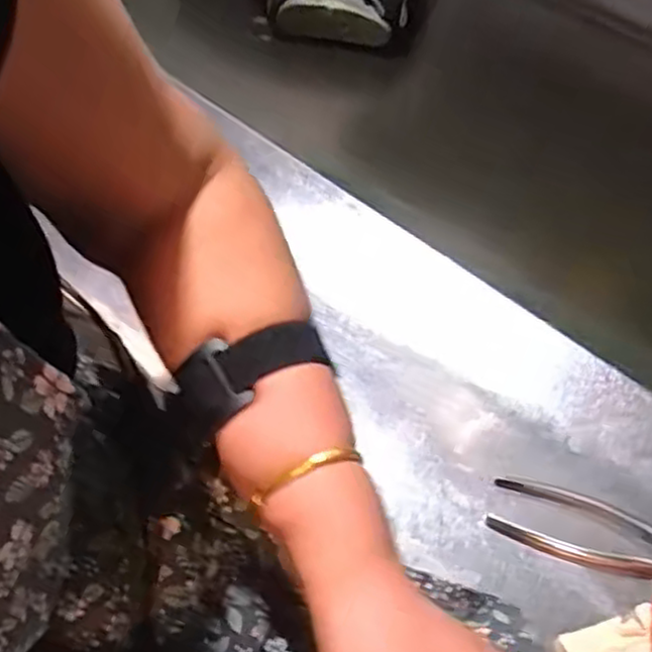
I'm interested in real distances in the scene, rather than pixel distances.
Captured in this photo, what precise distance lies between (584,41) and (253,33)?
1.162ft

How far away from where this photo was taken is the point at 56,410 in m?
0.252

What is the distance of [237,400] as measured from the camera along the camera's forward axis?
12.58 inches

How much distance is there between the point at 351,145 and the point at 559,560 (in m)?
0.535

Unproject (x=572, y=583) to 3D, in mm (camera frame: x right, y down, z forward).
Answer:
(158, 166, 451)

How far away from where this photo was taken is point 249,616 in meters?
0.373

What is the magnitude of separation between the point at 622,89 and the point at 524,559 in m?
0.568

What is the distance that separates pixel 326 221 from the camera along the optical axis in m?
0.636

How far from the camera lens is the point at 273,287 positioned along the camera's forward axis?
1.105 feet

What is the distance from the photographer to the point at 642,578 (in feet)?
1.481

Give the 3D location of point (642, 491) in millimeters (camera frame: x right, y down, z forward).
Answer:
(209, 112, 480)

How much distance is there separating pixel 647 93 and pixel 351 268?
394mm

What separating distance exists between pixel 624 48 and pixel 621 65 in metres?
0.021

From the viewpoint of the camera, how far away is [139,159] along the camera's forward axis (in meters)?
0.319

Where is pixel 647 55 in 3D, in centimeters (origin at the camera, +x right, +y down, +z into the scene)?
(33.2, -27.1, 83.5)

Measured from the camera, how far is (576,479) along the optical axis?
48.9 centimetres

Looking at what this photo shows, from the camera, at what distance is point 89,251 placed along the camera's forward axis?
0.374 metres
